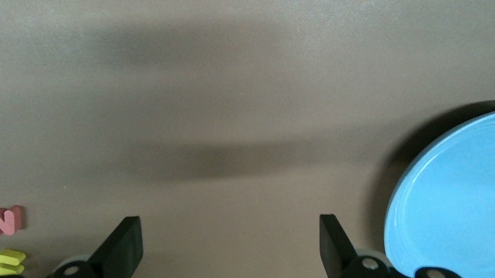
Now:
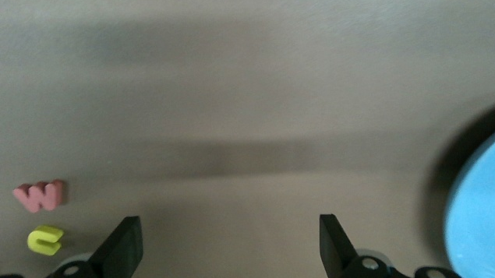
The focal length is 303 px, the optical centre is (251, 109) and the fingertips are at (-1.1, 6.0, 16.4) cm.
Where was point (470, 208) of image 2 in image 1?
[422, 201]
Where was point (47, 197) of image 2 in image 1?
[6, 223]
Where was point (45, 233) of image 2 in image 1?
[7, 257]
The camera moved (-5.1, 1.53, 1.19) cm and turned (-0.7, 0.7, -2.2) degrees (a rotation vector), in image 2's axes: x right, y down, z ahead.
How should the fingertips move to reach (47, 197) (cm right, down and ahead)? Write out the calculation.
Match in image 1: (6, 223)
Lens distortion: small
With the camera's turn undone = (6, 223) rotated by (0.7, -0.7, 2.2) degrees = (-3, 210)
Disparity in x = -3 − 47 = -50 px
Pixels from centre = -3 − 251 = -254 px
Depth = (focal length × move right − pixels from centre × move ahead) ÷ disparity = (303 × (-5.1) − (-254) × 1.19) ÷ (-50) = (-1545.3 − (-302.26)) ÷ (-50) = -1243.04 ÷ (-50) = 24.9 cm
Right of the camera ≈ -17.0 cm
Down from the camera ≈ 7.4 cm
From the fingertips = (right, down, depth) − fingertips = (-17.0, 7.4, 24.9) − (-1.1, 6.0, 16.4) = (-15.9, 1.4, 8.5) cm
Between the fingers? no
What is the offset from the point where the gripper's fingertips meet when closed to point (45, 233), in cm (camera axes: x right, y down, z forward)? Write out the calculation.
Match in image 1: (7, 257)
Lens distortion: small
With the camera's turn undone = (7, 257) rotated by (0.7, -0.7, 2.2) degrees = (-3, 244)
Disparity in x = -3 − 45 = -48 px
Pixels from centre = -3 − 251 = -254 px
Depth = (focal length × move right − pixels from centre × move ahead) ÷ disparity = (303 × (-5.1) − (-254) × 1.19) ÷ (-48) = (-1545.3 − (-302.26)) ÷ (-48) = -1243.04 ÷ (-48) = 25.9 cm
Right of the camera ≈ -17.8 cm
Down from the camera ≈ 10.8 cm
From the fingertips = (right, down, depth) − fingertips = (-17.8, 10.8, 25.9) − (-1.1, 6.0, 16.4) = (-16.7, 4.8, 9.5) cm
Between the fingers? no
